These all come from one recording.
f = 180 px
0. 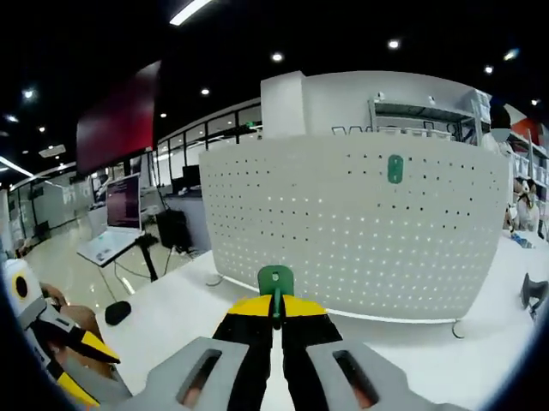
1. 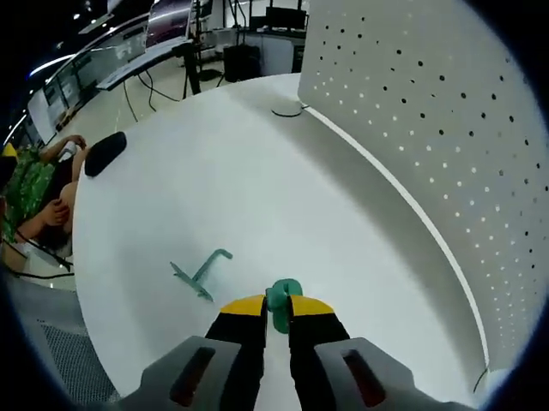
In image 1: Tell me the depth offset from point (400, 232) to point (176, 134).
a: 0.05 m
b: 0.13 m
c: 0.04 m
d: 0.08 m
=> a
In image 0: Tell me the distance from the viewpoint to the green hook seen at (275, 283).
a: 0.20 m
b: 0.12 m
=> b
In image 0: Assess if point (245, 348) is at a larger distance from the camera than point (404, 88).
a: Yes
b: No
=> b
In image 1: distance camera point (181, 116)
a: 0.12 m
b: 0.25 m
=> b
